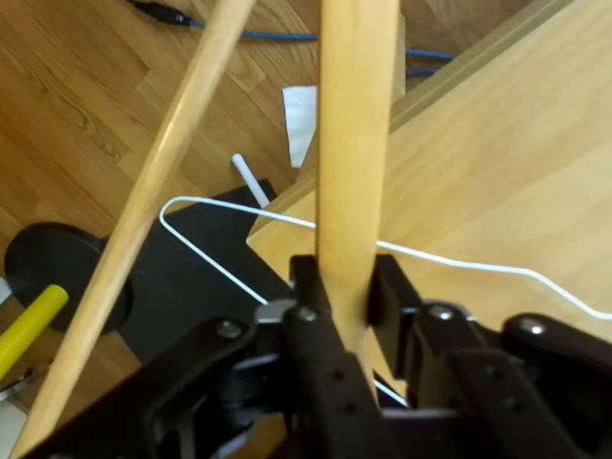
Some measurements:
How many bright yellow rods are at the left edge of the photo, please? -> One
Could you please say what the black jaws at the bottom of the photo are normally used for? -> Gripping and holding objects
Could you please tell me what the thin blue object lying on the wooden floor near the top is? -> A cable
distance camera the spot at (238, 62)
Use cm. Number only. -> 105.0
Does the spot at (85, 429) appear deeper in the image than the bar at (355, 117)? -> Nope.
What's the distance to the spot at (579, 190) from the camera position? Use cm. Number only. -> 26.6
